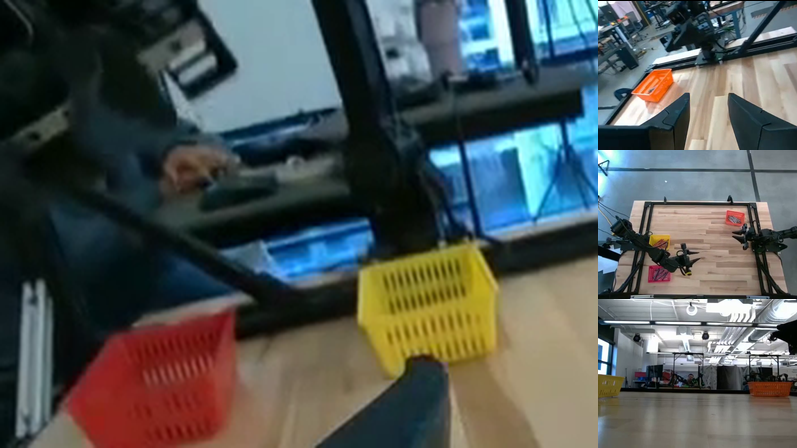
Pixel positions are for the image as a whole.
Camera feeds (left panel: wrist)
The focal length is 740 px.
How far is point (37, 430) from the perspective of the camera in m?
0.714

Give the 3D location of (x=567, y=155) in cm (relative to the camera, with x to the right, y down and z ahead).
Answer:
(124.6, -33.1, 327.8)

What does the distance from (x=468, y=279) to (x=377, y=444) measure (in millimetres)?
622

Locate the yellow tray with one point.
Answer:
(428, 304)

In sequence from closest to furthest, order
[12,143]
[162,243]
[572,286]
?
[12,143]
[572,286]
[162,243]

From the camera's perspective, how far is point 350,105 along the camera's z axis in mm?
717

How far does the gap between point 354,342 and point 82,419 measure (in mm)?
238

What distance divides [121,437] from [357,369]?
18.8 centimetres

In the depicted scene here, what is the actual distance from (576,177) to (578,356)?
2933mm

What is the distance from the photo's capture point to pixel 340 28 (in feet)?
2.269

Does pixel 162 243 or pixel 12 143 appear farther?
pixel 162 243

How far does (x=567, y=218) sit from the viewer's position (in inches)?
32.83

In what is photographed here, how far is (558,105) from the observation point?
110.6 centimetres

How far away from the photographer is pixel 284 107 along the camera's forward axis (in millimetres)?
2994

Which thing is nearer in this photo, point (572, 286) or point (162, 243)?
point (572, 286)

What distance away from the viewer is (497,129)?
113.2 cm

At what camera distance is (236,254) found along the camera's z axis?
3.956ft

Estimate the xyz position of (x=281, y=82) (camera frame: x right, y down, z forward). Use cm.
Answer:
(-4.5, -54.4, 296.8)
